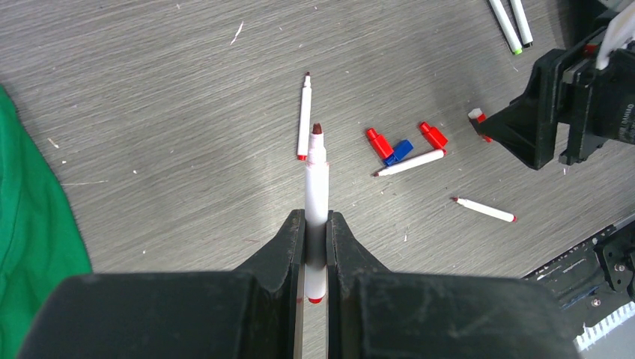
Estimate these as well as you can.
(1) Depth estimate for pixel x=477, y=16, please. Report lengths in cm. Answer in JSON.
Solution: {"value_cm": 36.7}
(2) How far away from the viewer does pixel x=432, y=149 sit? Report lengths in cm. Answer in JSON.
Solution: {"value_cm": 35.7}
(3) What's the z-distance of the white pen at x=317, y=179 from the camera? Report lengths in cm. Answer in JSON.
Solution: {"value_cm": 11.8}
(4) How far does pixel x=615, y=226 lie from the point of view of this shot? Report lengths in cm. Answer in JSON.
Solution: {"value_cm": 42.7}
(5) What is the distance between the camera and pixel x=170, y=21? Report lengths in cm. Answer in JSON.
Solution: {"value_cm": 29.0}
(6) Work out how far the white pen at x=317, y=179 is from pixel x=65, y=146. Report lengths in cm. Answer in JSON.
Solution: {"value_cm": 26.7}
